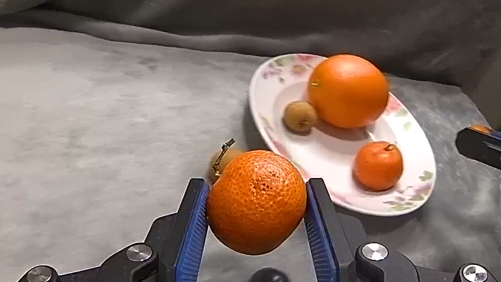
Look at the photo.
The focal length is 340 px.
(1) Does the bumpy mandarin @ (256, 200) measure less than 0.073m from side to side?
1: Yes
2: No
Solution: 1
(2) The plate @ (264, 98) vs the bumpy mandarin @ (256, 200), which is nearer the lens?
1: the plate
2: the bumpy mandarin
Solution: 2
